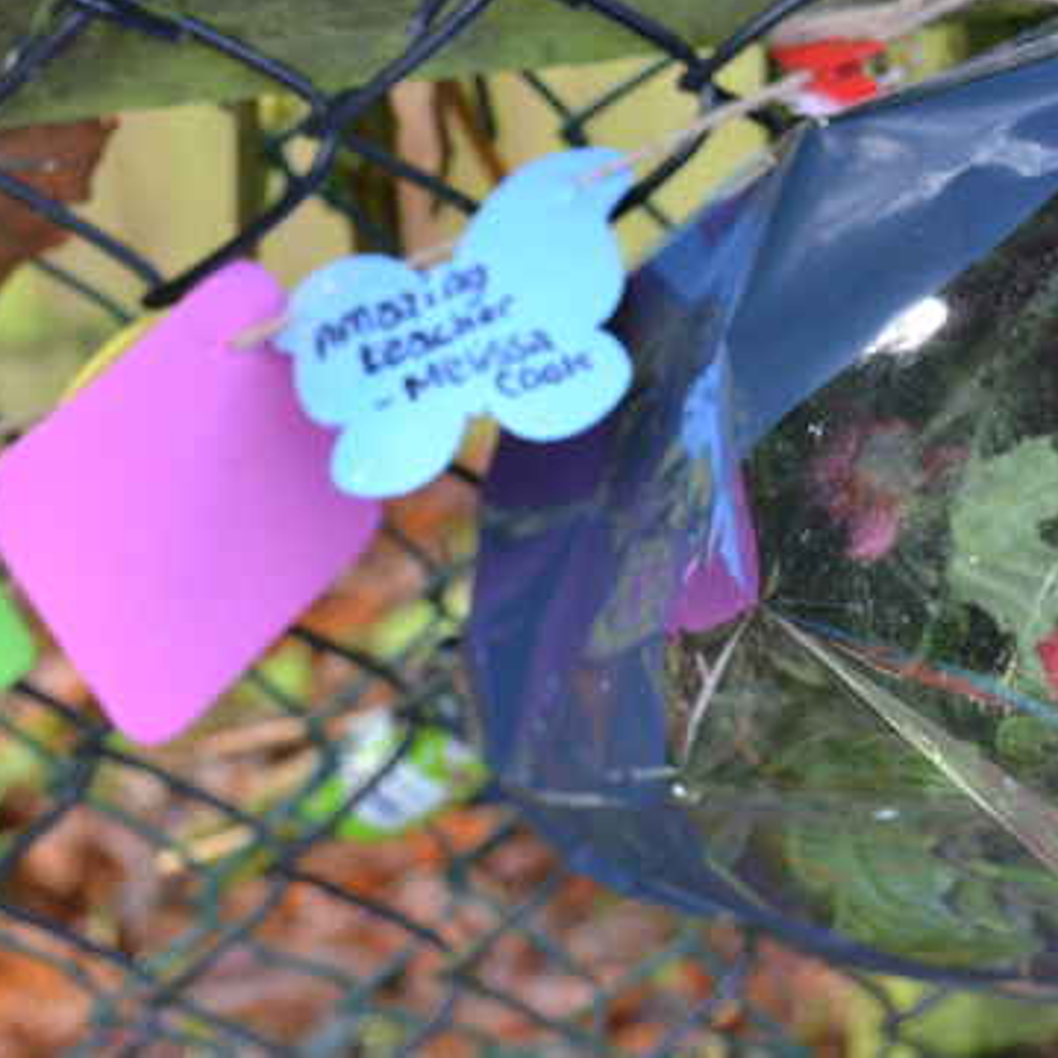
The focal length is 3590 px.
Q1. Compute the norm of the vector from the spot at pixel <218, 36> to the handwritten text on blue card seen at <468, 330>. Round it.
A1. 7 cm.

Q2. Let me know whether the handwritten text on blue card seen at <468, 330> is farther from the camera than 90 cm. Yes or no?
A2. No.

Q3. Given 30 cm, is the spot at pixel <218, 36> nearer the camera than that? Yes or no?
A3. No.

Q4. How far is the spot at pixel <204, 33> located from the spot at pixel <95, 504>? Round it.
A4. 9 cm.

